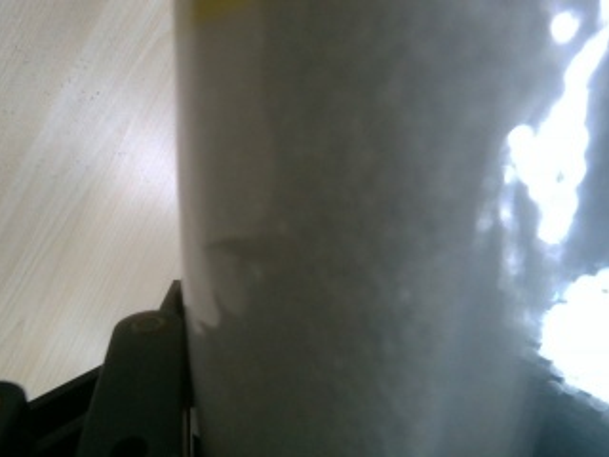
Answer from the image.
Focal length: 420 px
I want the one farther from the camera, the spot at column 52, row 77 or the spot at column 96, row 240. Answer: The spot at column 96, row 240.
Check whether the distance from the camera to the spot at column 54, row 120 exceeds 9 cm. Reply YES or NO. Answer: YES.
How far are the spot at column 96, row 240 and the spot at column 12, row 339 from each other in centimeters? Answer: About 8 cm.
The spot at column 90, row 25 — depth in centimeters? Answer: About 21 cm.
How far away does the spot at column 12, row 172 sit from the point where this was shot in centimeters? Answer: About 20 cm.
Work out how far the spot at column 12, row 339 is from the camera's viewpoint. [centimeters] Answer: About 25 cm.
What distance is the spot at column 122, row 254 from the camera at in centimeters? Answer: About 27 cm.
